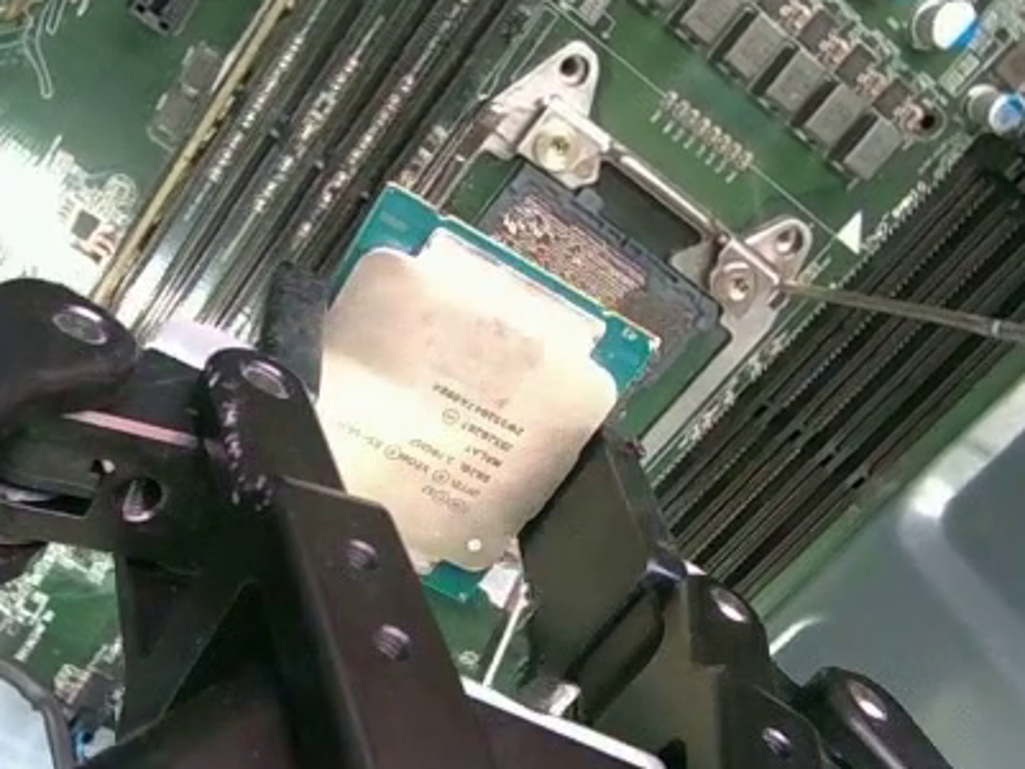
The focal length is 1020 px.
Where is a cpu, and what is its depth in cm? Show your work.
Location: (466, 415)
Edge pixels: (326, 323), (566, 473)
Span in pixels = √((566 − 326)² + (473 − 323)²) = 283 px
Real span ≈ 4.2 cm
Distance from the camera = focal length × real span / span in pixels = 1020 × 4.2 / 283 = 15.1 cm
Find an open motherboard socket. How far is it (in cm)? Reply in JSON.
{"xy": [599, 231], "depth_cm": 19.9}
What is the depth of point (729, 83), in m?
0.19
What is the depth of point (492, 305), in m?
0.14
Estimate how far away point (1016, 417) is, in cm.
21.9
